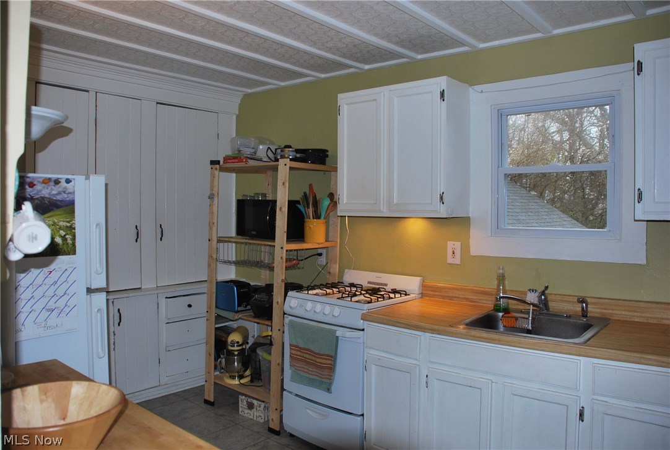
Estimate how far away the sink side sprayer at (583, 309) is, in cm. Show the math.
Opposite edges: (580, 296), (586, 318)
True span ≈ 10.9 cm
Span in the image = √((586 − 580)² + (318 − 296)²) = 23 px
Focal length ≈ 500 px
Distance = focal length × true span / span in the image = 500 × 10.9 / 23 = 237.0 cm
